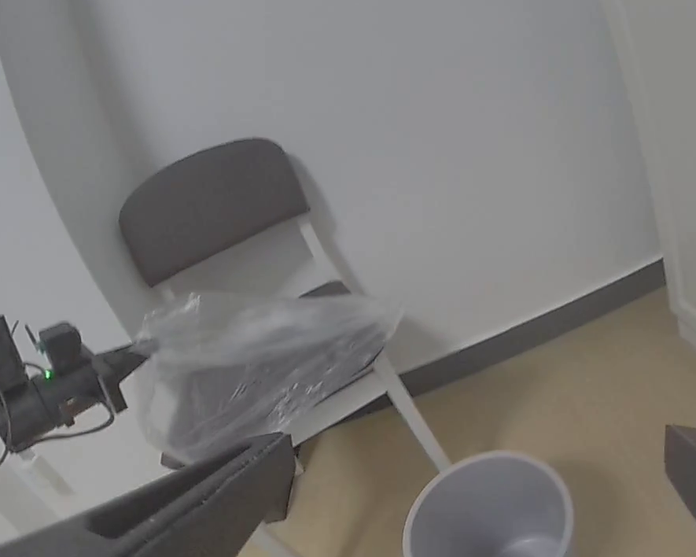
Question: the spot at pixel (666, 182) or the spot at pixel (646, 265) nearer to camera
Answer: the spot at pixel (666, 182)

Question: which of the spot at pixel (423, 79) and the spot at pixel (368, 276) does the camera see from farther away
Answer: the spot at pixel (368, 276)

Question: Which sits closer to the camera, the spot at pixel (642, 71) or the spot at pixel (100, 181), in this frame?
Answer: the spot at pixel (642, 71)

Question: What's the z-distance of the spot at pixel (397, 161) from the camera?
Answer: 0.88 metres

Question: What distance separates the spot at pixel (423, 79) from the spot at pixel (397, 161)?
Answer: 0.19 metres

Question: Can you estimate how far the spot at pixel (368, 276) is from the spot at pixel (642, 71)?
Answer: 0.74 metres

